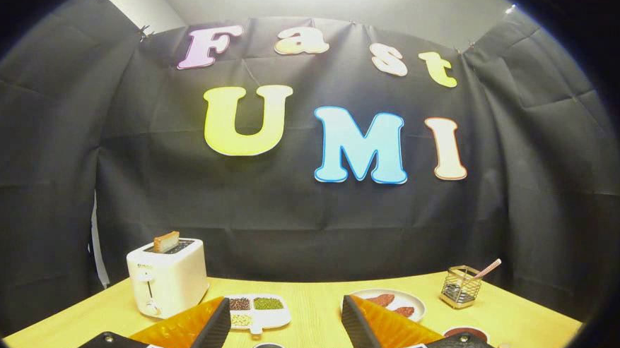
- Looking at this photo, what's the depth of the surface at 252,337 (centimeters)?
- 27.9 centimeters
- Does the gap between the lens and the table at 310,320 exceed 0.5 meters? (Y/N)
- N
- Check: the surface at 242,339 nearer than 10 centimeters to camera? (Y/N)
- N
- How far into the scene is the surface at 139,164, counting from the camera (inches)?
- 25.3 inches
